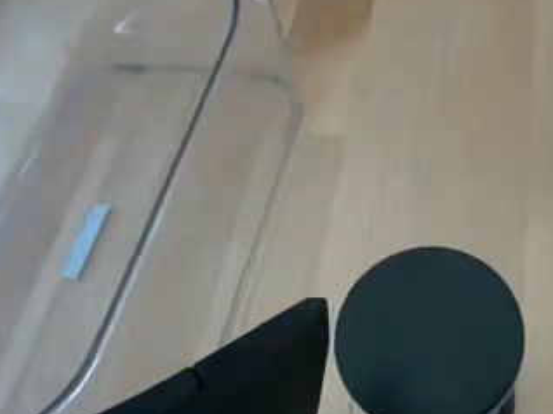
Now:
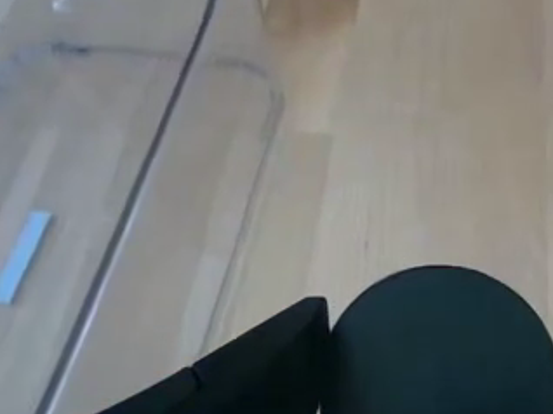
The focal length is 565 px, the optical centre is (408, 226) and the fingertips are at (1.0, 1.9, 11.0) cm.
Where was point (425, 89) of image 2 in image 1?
[425, 95]
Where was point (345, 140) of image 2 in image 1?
[354, 140]
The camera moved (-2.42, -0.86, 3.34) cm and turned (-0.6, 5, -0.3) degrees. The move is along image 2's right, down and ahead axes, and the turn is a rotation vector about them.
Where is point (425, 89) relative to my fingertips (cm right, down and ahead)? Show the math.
Same point in image 1: (425, 95)
Lens distortion: small
Without the rotation = (425, 95) rotated by (0.6, -5, 0.3) degrees = (376, 89)
Parallax in x = 376 − 425 = -49 px
Pixels from centre = 376 − 408 = -32 px
Depth = (focal length × move right − pixels from centre × move ahead) ÷ parallax = (565 × (-2.42) − (-32) × 3.34) ÷ (-49) = (-1367.3 − (-106.88)) ÷ (-49) = -1260.42 ÷ (-49) = 25.7 cm
Right of the camera = (x − centre x) × depth ÷ focal length = (425 − 408) × 25.7 ÷ 565 = 0.8 cm
Down from the camera = (y − centre y) × depth ÷ focal length = (89 − 226) × 25.7 ÷ 565 = -6.2 cm
From the fingertips = (right, down, depth) − fingertips = (0.8, -6.2, 25.7) − (1.0, 1.9, 11.0) = (-0.2, -8.1, 14.7) cm
If I closed now, would that point be between the fingertips? no
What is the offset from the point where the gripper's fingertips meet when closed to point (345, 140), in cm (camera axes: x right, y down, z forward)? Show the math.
Same point in image 1: (354, 140)
Lens distortion: small
Without the rotation = (354, 140) rotated by (0.6, -5, 0.3) degrees = (304, 132)
Parallax in x = 304 − 345 = -41 px
Pixels from centre = 304 − 408 = -104 px
Depth = (focal length × move right − pixels from centre × move ahead) ÷ parallax = (565 × (-2.42) − (-104) × 3.34) ÷ (-41) = (-1367.3 − (-347.36)) ÷ (-41) = -1019.94 ÷ (-41) = 24.9 cm
Right of the camera = (x − centre x) × depth ÷ focal length = (345 − 408) × 24.9 ÷ 565 = -2.8 cm
Down from the camera = (y − centre y) × depth ÷ focal length = (140 − 226) × 24.9 ÷ 565 = -3.8 cm
From the fingertips = (right, down, depth) − fingertips = (-2.8, -3.8, 24.9) − (1.0, 1.9, 11.0) = (-3.8, -5.7, 13.9) cm
If I closed now, would that point be between the fingertips? no
